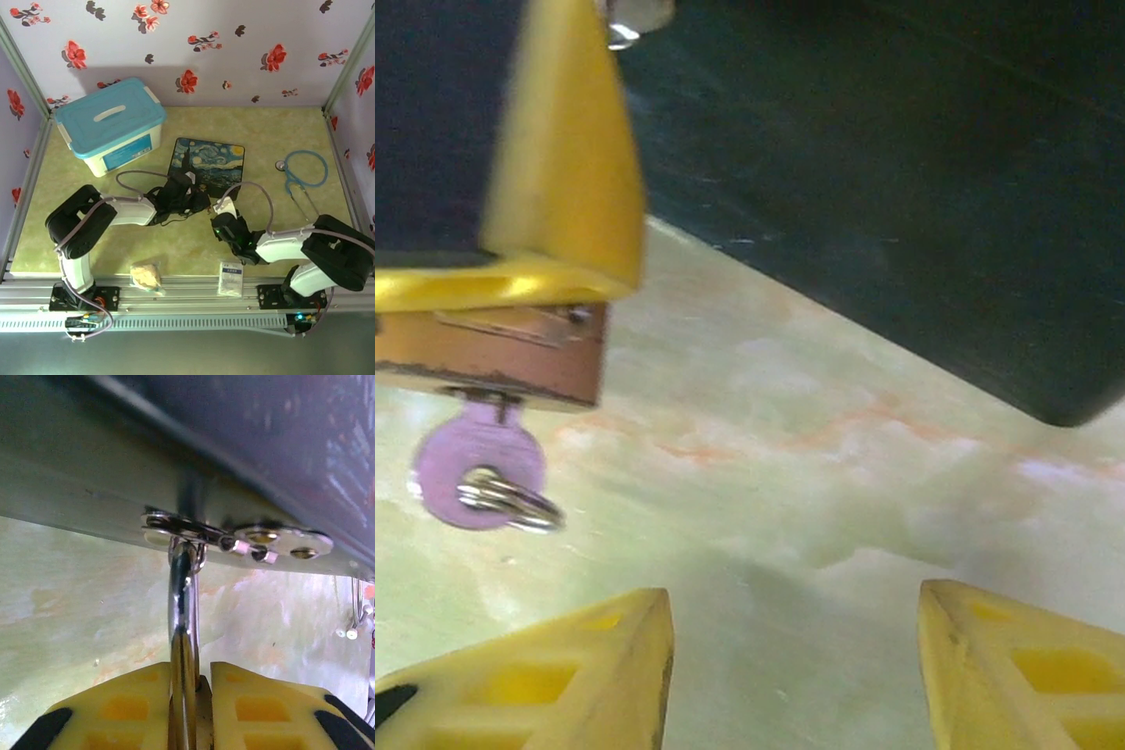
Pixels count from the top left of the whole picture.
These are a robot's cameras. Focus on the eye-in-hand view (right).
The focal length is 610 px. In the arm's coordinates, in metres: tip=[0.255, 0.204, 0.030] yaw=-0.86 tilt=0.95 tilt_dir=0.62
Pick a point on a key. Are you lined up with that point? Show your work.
Key: pixel (480, 471)
Going straight down, the gripper lands at: (781, 630)
Offset right in the picture ≈ -0.043 m
Offset up in the picture ≈ 0.013 m
Picture right, in the arm's axes = (cos(yaw), sin(yaw)) = (cos(-0.86), sin(-0.86)) = (0.652, -0.758)
Picture up, in the arm's axes = (-sin(yaw), cos(yaw)) = (0.758, 0.652)
Move = offset right × picture right + offset up × picture up = -0.043 × (0.652, -0.758) + 0.013 × (0.758, 0.652) = (-0.018, 0.041) m
Goal = tip + move = (0.255, 0.204) + (-0.018, 0.041) = (0.237, 0.245) m
Length of the move = √((-0.018)² + 0.041²) = 0.045 m
Lined up (within 0.02 m)? 0.045 ≥ 0.02, so no
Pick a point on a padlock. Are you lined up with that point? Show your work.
Padlock: pixel (484, 352)
Going straight down, the gripper lands at: (781, 630)
Offset right in the picture ≈ -0.041 m
Offset up in the picture ≈ 0.023 m
Picture right, in the arm's axes = (cos(yaw), sin(yaw)) = (cos(-0.86), sin(-0.86)) = (0.652, -0.758)
Picture up, in the arm's axes = (-sin(yaw), cos(yaw)) = (0.758, 0.652)
Move = offset right × picture right + offset up × picture up = -0.041 × (0.652, -0.758) + 0.023 × (0.758, 0.652) = (-0.009, 0.046) m
Goal = tip + move = (0.255, 0.204) + (-0.009, 0.046) = (0.246, 0.250) m
Length of the move = √((-0.009)² + 0.046²) = 0.047 m
Lined up (within 0.02 m)? 0.047 ≥ 0.02, so no
